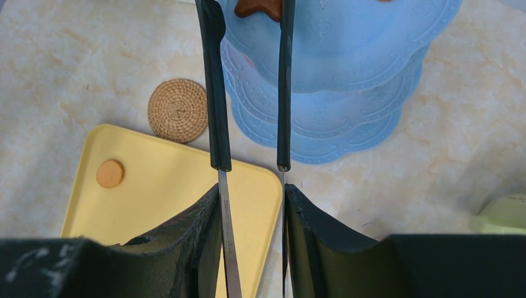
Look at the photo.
Given the top tier, is the yellow tray @ (170,176) left or right of it in the image?
Answer:
Left
gripper left or right of the orange cookie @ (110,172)?
Answer:
Right
Measured from the camera, is the yellow tray @ (170,176) farther or closer than the top tier?
Answer:
Farther
Is the top tier supposed to come closer to the camera or go farther from the camera to get to the orange cookie?
Answer:
Farther
Picture-wise, does getting the orange cookie to the top tier require moving it down or up?
Answer:
Up
